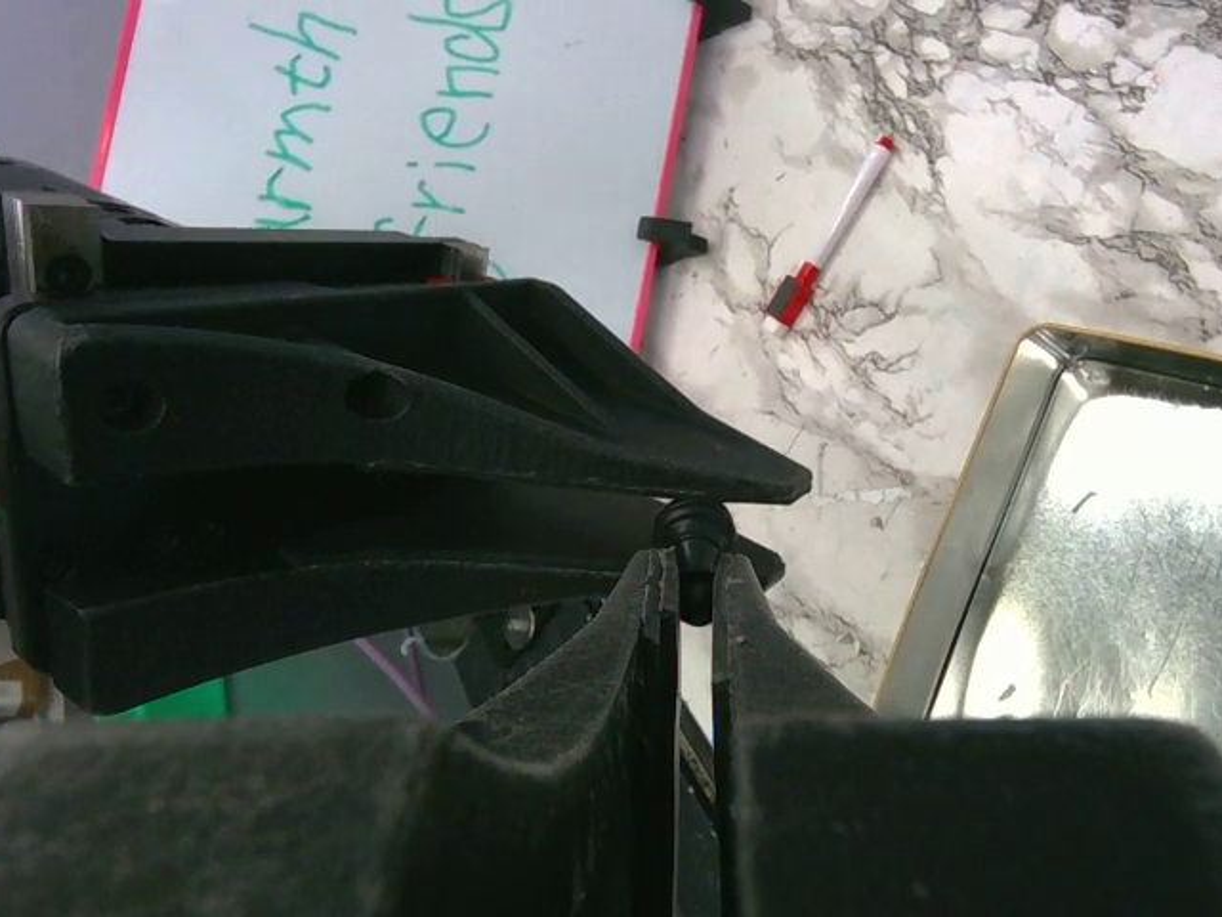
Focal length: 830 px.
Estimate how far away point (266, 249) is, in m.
0.15
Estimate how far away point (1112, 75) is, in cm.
34.8
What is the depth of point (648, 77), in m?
0.49
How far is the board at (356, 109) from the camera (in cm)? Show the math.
Real size ≈ 29.4 cm
Opposite edges: (119, 59), (668, 176)
Size in the image = √((668 − 119)² + (176 − 59)²) = 561 px
Depth = focal length × real size ÷ size in the image = 830 × 29.4 ÷ 561 = 43.5 cm
